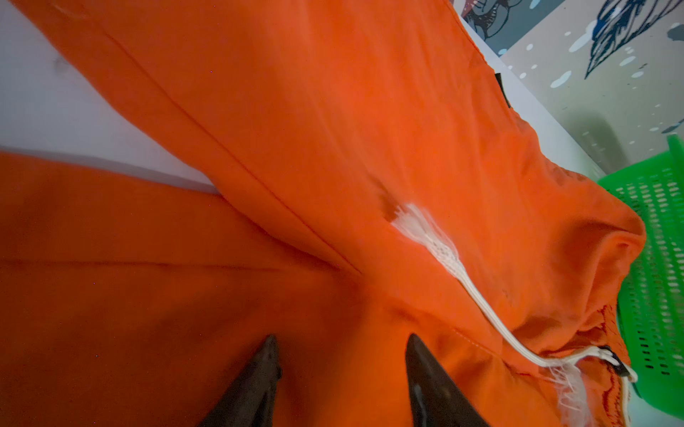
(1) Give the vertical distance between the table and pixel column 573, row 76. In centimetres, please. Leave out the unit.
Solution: 3.3
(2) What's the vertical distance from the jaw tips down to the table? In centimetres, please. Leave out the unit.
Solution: 1.7
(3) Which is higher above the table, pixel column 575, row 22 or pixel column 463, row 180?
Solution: pixel column 575, row 22
